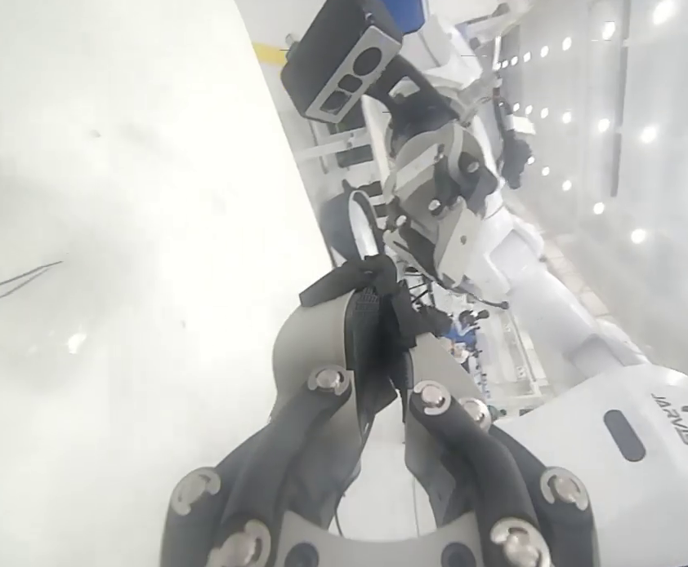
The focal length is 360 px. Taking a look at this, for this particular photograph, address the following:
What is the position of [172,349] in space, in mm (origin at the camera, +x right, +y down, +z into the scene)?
(-186, 77, 430)

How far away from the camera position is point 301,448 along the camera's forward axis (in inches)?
3.04

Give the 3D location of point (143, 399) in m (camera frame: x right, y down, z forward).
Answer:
(-0.194, 0.118, 0.384)

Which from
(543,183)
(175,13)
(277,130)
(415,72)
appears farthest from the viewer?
(543,183)

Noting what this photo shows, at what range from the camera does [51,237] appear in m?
0.340

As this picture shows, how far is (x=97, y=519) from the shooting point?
32.2 centimetres

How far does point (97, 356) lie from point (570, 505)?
0.389 metres

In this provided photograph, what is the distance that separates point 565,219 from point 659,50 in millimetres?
2481

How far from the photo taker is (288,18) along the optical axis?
9.074ft

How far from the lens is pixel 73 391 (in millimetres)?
328

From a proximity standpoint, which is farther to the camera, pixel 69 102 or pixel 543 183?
pixel 543 183

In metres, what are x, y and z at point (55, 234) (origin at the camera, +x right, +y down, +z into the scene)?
(-0.237, -0.038, 0.343)

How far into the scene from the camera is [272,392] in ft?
1.929

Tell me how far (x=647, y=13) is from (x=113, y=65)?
6.471m

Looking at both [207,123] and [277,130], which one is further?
[277,130]

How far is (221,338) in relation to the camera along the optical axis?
50.9 centimetres

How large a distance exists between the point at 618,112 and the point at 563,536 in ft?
22.523

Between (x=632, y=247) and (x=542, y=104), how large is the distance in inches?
111.00

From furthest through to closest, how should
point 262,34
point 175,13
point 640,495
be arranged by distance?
point 262,34
point 175,13
point 640,495

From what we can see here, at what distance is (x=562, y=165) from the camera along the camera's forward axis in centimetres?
585.2

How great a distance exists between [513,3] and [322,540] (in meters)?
7.329

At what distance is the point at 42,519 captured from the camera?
288 millimetres

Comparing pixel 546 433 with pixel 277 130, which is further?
pixel 277 130
